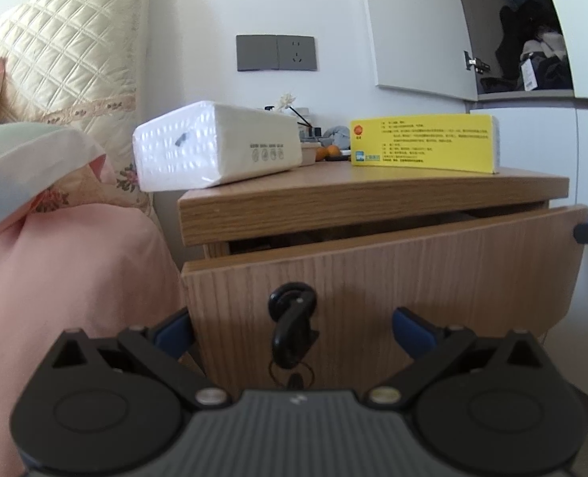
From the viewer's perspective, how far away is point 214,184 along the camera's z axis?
0.19 meters

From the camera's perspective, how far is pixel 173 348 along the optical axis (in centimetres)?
10.6

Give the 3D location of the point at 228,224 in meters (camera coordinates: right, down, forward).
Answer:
(-0.035, -0.008, 0.156)

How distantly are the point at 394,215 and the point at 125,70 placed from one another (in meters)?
0.48

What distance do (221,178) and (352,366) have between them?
0.454ft

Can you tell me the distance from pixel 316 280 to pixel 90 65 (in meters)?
0.51

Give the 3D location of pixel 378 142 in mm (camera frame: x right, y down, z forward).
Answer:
(90, -102, 294)

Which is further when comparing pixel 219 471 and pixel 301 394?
pixel 301 394

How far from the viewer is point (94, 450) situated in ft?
0.11

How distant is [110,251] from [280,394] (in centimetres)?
24.1

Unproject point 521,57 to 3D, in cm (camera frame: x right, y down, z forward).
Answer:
(68.5, -55.7, 56.0)

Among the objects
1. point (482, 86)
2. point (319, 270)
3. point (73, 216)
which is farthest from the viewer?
point (482, 86)

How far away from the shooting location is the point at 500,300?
16.5cm

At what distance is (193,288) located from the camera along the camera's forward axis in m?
0.11

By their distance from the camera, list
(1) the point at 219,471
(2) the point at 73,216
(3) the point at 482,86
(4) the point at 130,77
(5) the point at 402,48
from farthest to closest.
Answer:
(3) the point at 482,86
(5) the point at 402,48
(4) the point at 130,77
(2) the point at 73,216
(1) the point at 219,471

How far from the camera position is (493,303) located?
164mm

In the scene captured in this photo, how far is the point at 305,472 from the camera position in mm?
38

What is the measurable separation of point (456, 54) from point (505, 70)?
21.9cm

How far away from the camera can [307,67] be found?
1.872 ft

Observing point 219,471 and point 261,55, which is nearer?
point 219,471

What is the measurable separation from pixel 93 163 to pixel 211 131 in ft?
0.61

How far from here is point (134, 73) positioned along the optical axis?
1.286 ft

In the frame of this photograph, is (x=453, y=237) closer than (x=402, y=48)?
Yes
